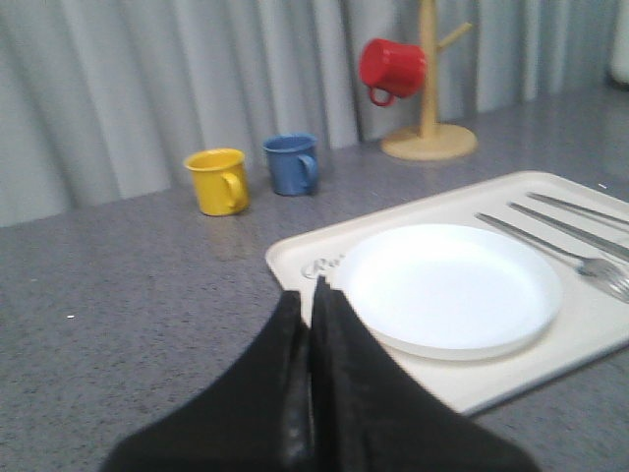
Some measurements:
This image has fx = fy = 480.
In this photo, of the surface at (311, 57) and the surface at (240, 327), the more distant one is the surface at (311, 57).
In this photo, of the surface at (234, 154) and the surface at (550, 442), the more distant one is the surface at (234, 154).
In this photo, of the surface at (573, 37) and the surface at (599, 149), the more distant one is the surface at (573, 37).
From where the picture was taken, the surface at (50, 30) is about 25 in away.
